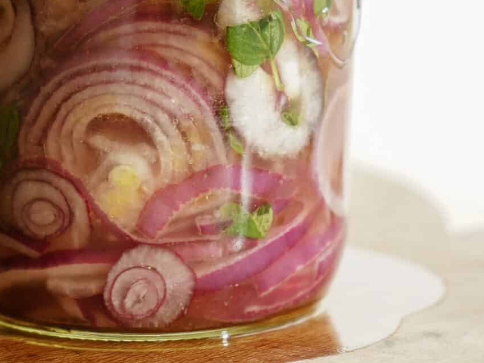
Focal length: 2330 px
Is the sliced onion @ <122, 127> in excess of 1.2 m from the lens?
no
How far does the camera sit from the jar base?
0.495 m
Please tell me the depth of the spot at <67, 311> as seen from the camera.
0.497 m
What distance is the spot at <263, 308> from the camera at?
0.502 m
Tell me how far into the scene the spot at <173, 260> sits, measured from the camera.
0.487 m
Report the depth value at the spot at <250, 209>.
0.490 m
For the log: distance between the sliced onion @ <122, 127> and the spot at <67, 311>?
0.045 m
